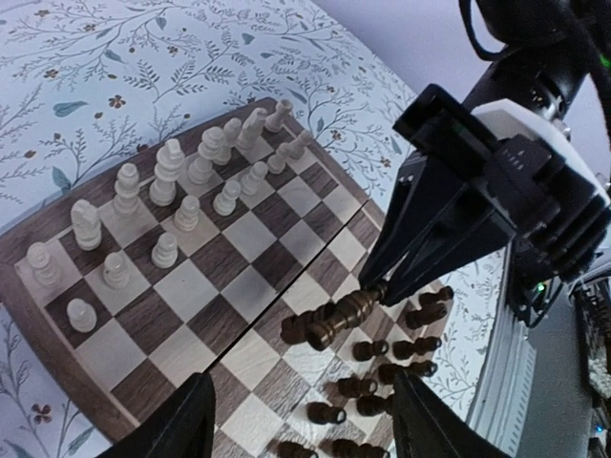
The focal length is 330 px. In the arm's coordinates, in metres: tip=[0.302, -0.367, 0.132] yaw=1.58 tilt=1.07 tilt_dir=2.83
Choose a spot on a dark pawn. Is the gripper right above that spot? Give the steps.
Dark pawn: at (364, 350)
Going straight down, the gripper lands at: (219, 390)
Offset right in the picture ≈ 0.100 m
Offset up in the picture ≈ 0.032 m
Picture right, in the arm's axes = (cos(yaw), sin(yaw)) = (cos(1.58), sin(1.58)) = (-0.009, 1.000)
Picture up, in the arm's axes = (-sin(yaw), cos(yaw)) = (-1.000, -0.009)
Move = offset right * picture right + offset up * picture up = 0.100 * (-0.009, 1.000) + 0.032 * (-1.000, -0.009) = (-0.033, 0.100) m
Target = tip + move = (0.302, -0.367) + (-0.033, 0.100) = (0.269, -0.267) m
Length of the move = sqrt((-0.033)^2 + 0.100^2) = 0.105 m
Lined up (within 0.02 m)? 0.105 >= 0.02, so no
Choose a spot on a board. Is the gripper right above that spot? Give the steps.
Board: at (260, 264)
Going straight down, the gripper lands at: (219, 390)
Offset right in the picture ≈ 0.022 m
Offset up in the picture ≈ 0.087 m
Picture right, in the arm's axes = (cos(yaw), sin(yaw)) = (cos(1.58), sin(1.58)) = (-0.009, 1.000)
Picture up, in the arm's axes = (-sin(yaw), cos(yaw)) = (-1.000, -0.009)
Move = offset right * picture right + offset up * picture up = 0.022 * (-0.009, 1.000) + 0.087 * (-1.000, -0.009) = (-0.087, 0.021) m
Target = tip + move = (0.302, -0.367) + (-0.087, 0.021) = (0.215, -0.346) m
Length of the move = sqrt((-0.087)^2 + 0.021^2) = 0.089 m
Lined up (within 0.02 m)? 0.089 >= 0.02, so no
